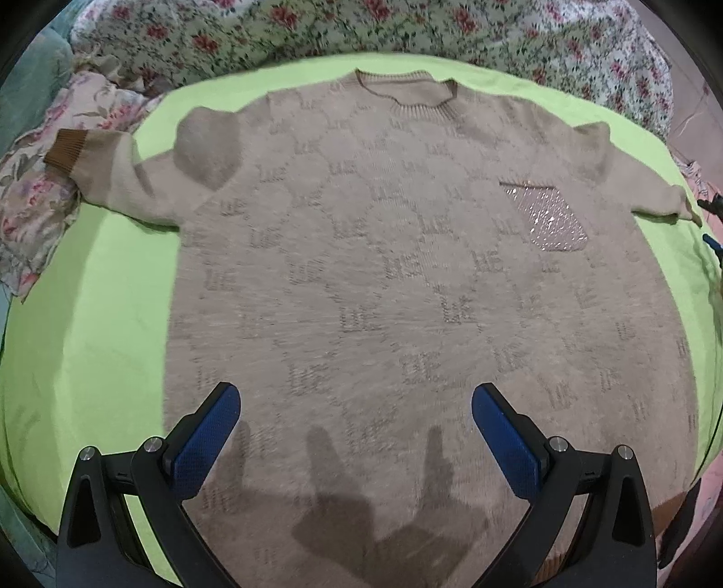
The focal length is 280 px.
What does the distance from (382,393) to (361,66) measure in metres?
0.454

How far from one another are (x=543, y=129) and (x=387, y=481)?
0.446 metres

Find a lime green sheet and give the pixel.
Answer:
(104, 317)

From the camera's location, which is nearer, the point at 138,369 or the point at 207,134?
the point at 138,369

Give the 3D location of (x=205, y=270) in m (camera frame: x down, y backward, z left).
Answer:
(-0.029, -0.213, 0.127)

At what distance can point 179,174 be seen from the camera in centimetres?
25.7

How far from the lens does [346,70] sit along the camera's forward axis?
0.319 m

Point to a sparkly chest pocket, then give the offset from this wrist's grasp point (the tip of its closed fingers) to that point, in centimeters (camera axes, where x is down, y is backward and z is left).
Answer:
(548, 217), offset (-12.6, -10.2, -19.9)

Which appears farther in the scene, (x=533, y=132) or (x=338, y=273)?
(x=533, y=132)

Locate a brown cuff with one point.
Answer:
[65,149]

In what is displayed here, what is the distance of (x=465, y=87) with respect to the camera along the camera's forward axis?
0.965 ft

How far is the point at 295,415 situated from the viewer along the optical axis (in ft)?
0.552

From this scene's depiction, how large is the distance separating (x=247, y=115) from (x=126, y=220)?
19.8cm

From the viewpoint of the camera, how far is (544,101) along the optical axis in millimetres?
336

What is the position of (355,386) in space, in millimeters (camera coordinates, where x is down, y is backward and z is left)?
(52, -176, 1)

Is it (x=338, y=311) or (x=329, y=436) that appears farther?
(x=338, y=311)

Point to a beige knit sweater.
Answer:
(383, 253)

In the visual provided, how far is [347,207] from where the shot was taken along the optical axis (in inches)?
9.06

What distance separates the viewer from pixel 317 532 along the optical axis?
0.135 metres

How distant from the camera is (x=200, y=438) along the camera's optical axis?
0.246 ft

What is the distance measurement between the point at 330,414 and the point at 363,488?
53 mm
